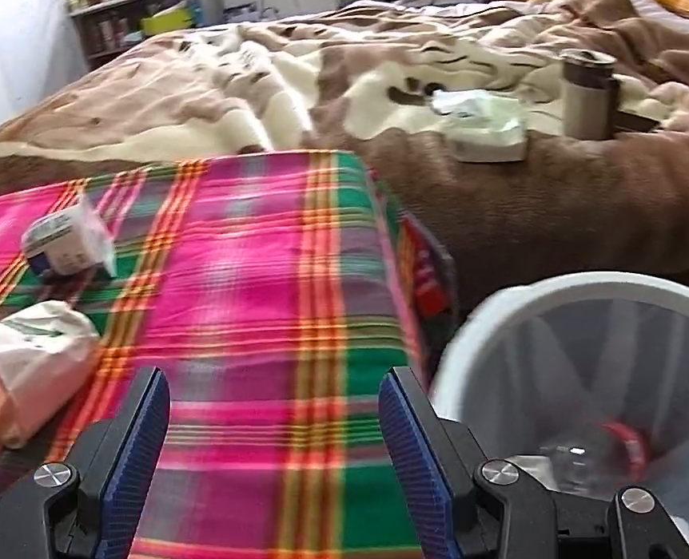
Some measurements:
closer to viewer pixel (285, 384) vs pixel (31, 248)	pixel (285, 384)
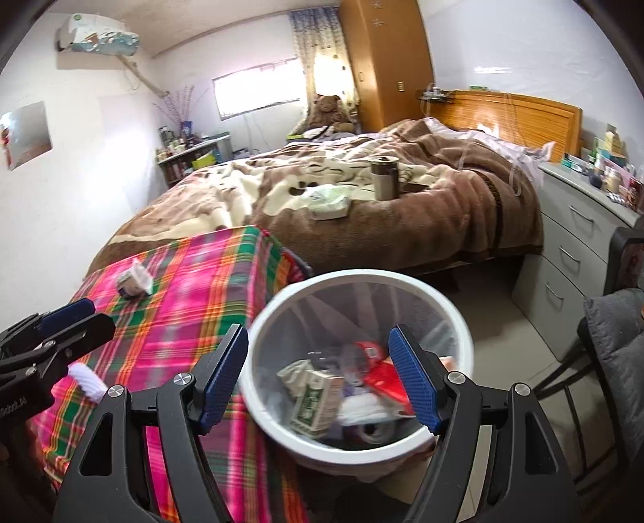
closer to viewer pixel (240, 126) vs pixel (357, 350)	pixel (357, 350)
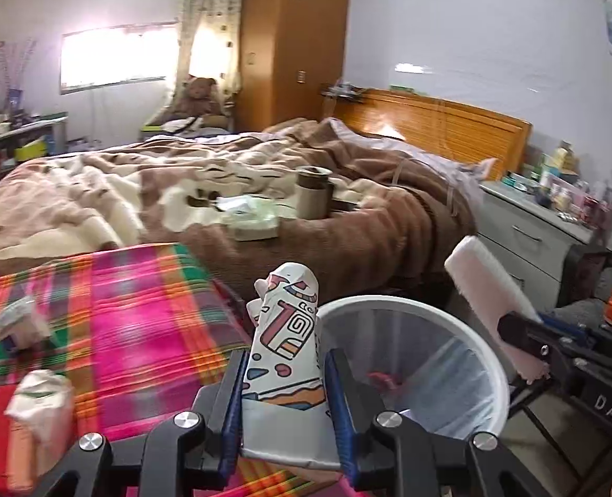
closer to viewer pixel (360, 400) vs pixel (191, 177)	pixel (360, 400)
